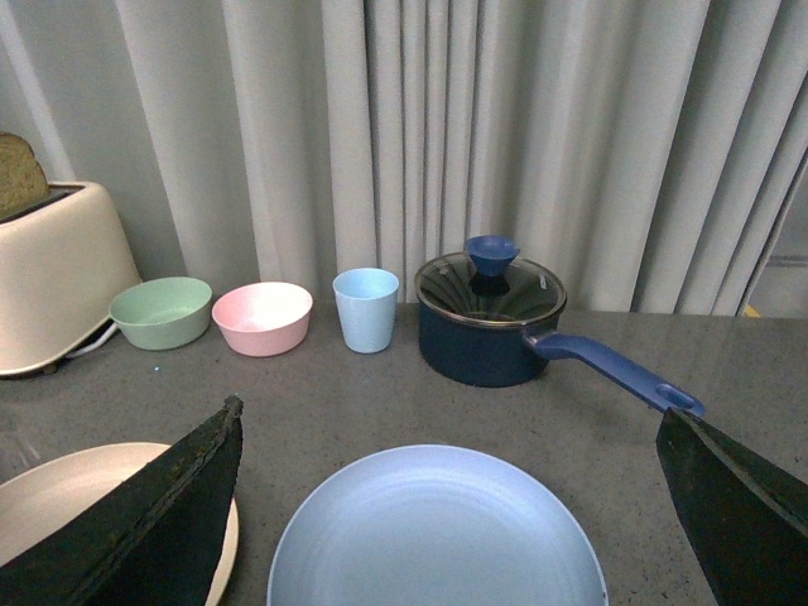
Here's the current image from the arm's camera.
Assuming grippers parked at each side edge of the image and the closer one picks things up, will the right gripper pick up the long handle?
yes

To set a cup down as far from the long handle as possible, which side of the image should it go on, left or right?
left

